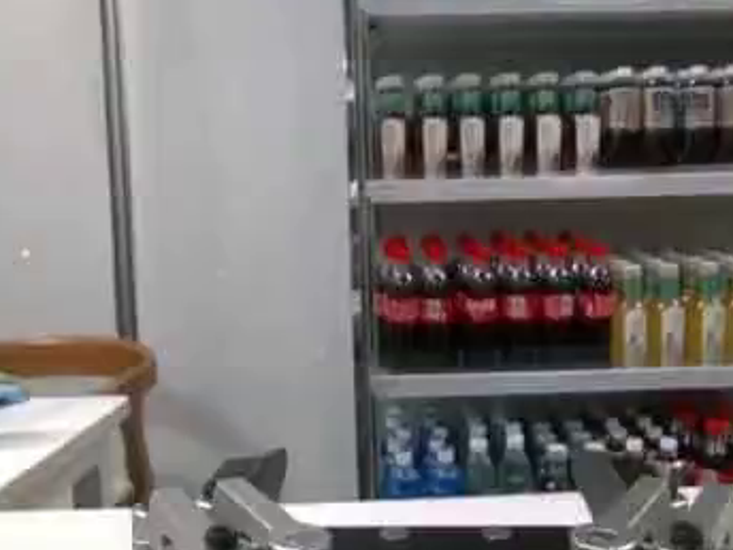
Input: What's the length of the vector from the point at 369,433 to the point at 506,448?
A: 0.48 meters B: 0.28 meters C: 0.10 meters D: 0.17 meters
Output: B
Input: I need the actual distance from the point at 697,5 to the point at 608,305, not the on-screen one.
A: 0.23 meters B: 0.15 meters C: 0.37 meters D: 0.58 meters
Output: D
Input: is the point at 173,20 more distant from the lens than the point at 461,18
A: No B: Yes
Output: B
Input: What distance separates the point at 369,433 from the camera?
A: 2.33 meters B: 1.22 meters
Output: B
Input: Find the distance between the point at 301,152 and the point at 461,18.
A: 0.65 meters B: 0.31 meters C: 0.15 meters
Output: A
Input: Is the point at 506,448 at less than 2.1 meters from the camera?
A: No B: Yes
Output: B
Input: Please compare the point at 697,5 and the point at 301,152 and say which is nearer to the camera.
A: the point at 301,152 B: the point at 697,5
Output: B
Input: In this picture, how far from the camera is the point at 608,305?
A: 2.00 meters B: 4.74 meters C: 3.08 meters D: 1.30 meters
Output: D
